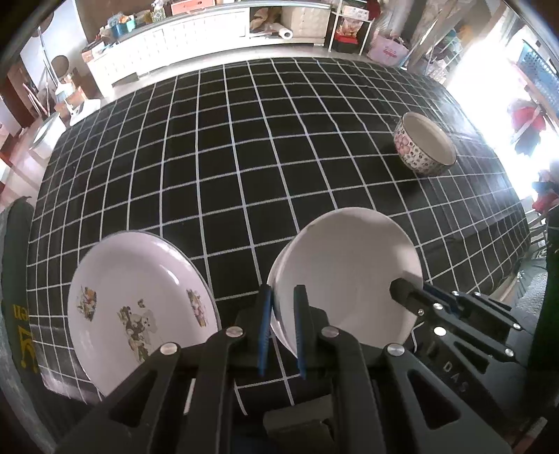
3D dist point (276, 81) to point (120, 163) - 30.4 cm
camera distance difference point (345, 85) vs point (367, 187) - 7.9 cm
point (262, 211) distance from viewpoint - 23.6 cm
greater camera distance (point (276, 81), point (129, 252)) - Point (276, 81)
